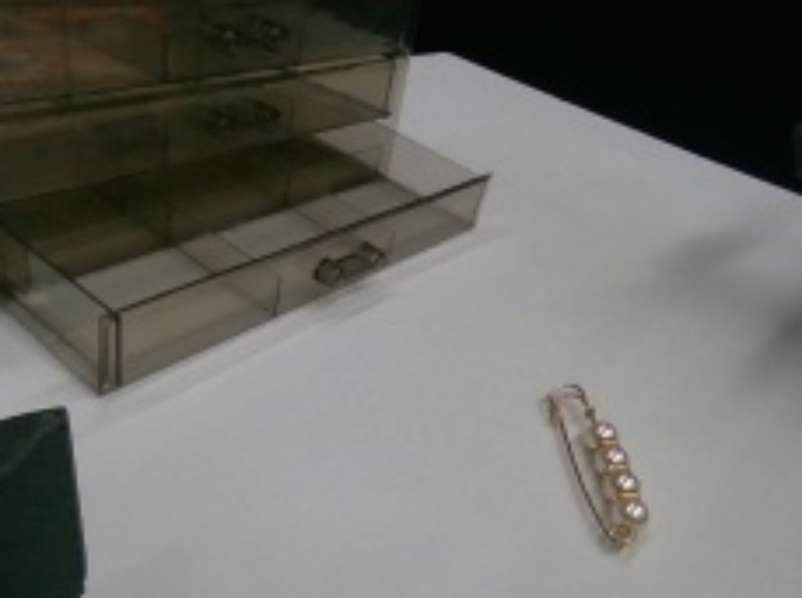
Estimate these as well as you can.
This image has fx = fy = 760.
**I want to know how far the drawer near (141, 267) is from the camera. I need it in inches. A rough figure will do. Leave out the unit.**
12

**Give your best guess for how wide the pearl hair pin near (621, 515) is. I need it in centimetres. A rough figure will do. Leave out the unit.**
2

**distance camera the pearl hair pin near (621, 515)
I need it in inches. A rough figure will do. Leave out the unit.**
9

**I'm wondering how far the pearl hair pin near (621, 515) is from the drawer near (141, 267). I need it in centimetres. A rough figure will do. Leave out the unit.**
21

